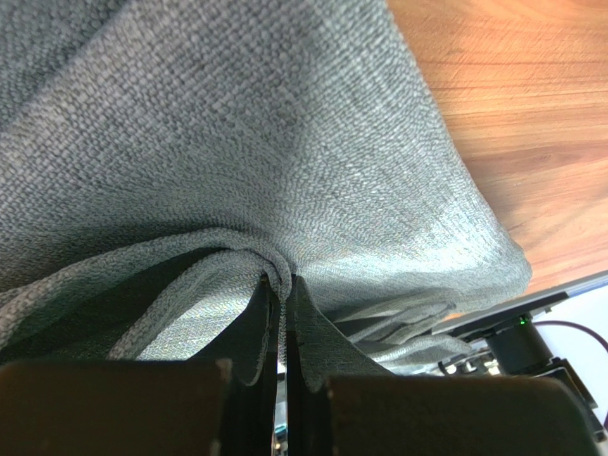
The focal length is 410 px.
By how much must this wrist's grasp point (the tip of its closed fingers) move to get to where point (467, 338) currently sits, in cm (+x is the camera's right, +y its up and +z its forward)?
(21.0, -11.7, 37.0)

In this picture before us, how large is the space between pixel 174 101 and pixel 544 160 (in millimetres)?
143

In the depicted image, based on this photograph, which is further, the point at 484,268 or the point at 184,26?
the point at 484,268

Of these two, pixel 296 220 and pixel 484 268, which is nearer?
pixel 296 220

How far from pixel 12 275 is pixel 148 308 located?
1.39 inches

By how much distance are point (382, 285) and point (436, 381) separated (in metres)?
0.164

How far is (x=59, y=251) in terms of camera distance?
0.285 feet

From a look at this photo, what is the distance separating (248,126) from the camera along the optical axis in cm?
7.8

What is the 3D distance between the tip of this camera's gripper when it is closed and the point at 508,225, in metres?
0.130

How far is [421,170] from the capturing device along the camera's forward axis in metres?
0.108

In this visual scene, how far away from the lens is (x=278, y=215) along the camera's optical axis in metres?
0.112

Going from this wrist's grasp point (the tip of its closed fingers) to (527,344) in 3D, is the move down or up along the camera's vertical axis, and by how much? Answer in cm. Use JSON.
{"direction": "down", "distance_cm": 12.3}

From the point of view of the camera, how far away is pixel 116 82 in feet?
0.200

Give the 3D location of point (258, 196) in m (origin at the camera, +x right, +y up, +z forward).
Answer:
(-0.011, 0.008, 0.102)

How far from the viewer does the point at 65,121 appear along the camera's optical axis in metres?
0.063

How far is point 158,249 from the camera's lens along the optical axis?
99 millimetres

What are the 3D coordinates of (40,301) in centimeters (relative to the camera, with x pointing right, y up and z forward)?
(-5.7, -1.6, 8.5)

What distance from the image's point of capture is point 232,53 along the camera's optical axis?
0.064 metres

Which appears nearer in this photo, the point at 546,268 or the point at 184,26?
the point at 184,26

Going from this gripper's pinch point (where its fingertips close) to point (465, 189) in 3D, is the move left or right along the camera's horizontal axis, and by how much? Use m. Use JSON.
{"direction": "right", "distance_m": 0.055}

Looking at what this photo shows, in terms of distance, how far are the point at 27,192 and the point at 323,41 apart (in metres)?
0.058

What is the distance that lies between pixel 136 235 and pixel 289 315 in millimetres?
42

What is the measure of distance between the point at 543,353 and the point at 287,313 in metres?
0.516

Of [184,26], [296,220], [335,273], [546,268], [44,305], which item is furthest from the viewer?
[546,268]

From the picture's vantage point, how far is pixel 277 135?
0.083m

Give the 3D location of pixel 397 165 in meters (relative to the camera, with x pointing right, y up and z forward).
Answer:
(0.023, 0.015, 0.104)

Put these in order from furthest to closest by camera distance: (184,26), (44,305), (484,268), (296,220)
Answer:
(484,268) > (296,220) > (44,305) > (184,26)
